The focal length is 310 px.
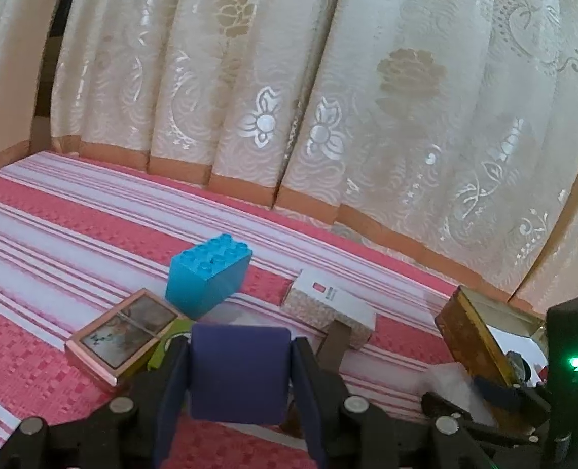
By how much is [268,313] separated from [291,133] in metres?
0.25

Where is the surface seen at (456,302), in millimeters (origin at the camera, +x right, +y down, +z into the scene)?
(198, 72, 320)

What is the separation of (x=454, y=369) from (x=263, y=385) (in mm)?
210

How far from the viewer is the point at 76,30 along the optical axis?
12.19 inches

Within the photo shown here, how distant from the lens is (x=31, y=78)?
29.3 cm

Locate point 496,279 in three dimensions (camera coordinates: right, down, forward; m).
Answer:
(0.407, 0.072, 0.500)

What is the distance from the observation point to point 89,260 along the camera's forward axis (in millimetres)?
217

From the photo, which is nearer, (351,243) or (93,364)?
(93,364)

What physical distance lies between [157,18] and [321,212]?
36.0 centimetres

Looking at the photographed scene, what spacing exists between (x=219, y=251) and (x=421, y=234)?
35.1cm

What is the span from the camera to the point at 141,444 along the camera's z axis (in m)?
0.06

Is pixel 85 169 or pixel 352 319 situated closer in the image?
pixel 352 319

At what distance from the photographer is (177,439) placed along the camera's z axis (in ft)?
0.41

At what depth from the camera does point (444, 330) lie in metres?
0.32

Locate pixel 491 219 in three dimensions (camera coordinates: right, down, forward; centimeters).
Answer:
(34.2, -3.5, 44.1)

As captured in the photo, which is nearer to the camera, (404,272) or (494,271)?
(404,272)

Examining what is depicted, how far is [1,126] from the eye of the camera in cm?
26.7

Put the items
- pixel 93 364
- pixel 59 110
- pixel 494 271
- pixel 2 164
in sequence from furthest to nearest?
pixel 494 271 → pixel 59 110 → pixel 2 164 → pixel 93 364

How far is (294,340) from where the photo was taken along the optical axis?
110 mm

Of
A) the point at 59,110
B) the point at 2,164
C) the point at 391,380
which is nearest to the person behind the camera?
the point at 391,380

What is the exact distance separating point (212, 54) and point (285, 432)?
42.0 cm

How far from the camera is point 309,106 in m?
0.37

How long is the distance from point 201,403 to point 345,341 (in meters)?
0.14
